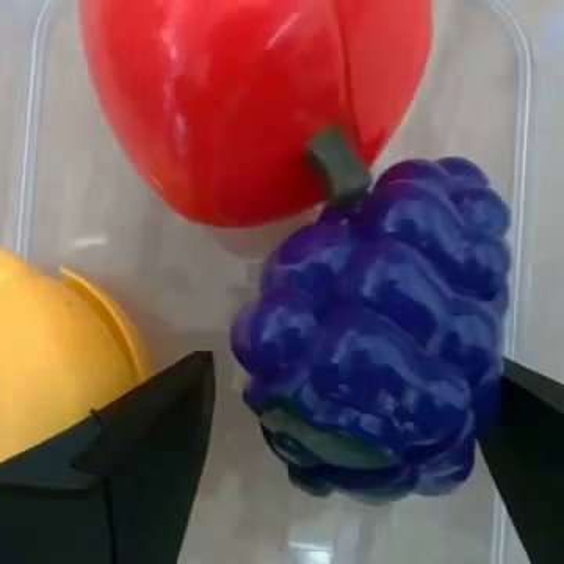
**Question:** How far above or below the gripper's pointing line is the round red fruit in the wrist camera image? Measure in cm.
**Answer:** up by 5.6

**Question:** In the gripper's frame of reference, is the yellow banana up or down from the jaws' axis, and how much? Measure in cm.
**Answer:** up by 1.1

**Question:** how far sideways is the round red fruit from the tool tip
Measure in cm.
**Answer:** left by 1.6

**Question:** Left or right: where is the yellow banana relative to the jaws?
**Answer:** left

